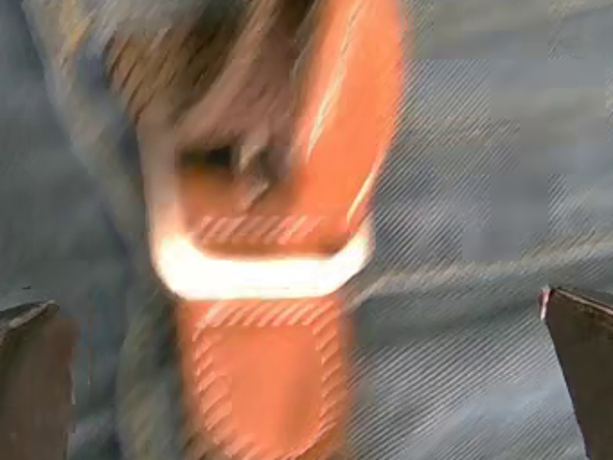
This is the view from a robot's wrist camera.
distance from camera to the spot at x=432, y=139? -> 167 mm.
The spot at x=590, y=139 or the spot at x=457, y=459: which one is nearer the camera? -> The spot at x=457, y=459.
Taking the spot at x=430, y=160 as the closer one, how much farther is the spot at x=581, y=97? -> 31 mm.
